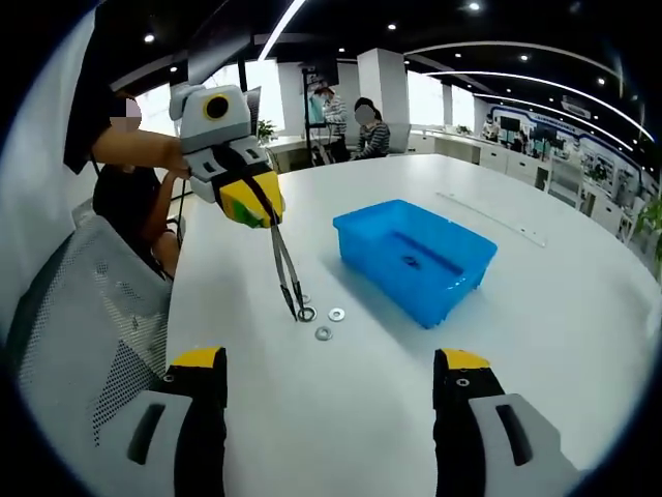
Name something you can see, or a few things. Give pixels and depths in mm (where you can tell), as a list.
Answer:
- tweezers [284,271]
- ringed washer [305,313]: 211 mm
- container [430,286]: 160 mm

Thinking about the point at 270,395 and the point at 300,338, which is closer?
the point at 270,395

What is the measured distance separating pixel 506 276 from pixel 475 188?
0.407 m

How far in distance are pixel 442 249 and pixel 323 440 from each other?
252 millimetres

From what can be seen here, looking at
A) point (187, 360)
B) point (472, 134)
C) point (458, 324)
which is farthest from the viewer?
point (472, 134)

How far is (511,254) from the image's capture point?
10.15 inches

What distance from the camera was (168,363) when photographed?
0.498ft

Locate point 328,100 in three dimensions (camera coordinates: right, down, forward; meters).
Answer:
(-0.037, -1.457, 1.734)

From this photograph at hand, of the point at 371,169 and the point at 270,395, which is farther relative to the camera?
the point at 371,169

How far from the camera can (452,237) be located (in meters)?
0.243

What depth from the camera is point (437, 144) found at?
2563mm

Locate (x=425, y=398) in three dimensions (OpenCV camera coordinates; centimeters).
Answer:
(7.0, 10.9, 12.7)

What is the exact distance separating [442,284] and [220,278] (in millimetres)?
277

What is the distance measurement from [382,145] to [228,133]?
208.1 centimetres

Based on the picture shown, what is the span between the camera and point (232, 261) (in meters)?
0.297

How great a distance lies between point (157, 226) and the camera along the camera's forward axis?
2.075 ft

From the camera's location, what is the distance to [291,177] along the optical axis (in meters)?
0.674

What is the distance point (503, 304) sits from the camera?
0.185 metres
